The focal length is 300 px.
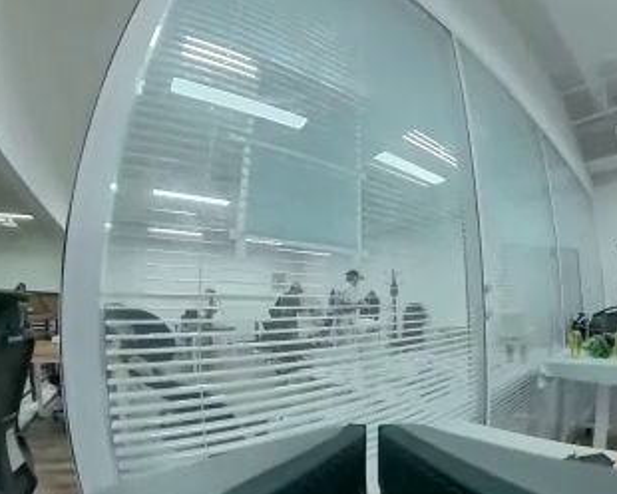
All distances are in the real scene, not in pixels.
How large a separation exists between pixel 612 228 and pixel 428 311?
3.68m

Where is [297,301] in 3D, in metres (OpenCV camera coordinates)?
(-0.024, 0.114, 0.627)

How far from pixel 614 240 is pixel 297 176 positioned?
4036 mm

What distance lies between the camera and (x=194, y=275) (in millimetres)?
538

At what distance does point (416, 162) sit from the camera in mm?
882

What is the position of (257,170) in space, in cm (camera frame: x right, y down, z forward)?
(-10.6, -15.9, 63.0)

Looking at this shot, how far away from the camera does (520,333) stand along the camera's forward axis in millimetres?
1079

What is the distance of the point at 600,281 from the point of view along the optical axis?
235.9cm

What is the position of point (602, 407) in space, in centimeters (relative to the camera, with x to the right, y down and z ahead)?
(146.7, 80.3, 94.2)

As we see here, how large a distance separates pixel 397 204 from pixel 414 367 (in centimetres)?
46.5

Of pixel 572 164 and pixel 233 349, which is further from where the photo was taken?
pixel 572 164

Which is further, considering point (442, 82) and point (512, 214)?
point (512, 214)

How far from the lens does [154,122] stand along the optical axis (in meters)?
0.54

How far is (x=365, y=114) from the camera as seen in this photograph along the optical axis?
803mm

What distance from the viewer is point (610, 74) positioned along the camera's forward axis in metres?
1.87

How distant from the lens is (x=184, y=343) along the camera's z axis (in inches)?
19.87

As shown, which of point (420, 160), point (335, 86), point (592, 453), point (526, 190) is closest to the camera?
point (592, 453)

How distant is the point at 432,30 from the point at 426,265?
104.4 cm

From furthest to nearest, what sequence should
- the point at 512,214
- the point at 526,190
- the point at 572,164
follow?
the point at 572,164 → the point at 526,190 → the point at 512,214

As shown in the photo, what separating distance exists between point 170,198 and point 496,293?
1.10 meters

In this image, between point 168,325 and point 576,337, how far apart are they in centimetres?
179.5

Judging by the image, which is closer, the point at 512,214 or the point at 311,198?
the point at 311,198

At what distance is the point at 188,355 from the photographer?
19.81 inches
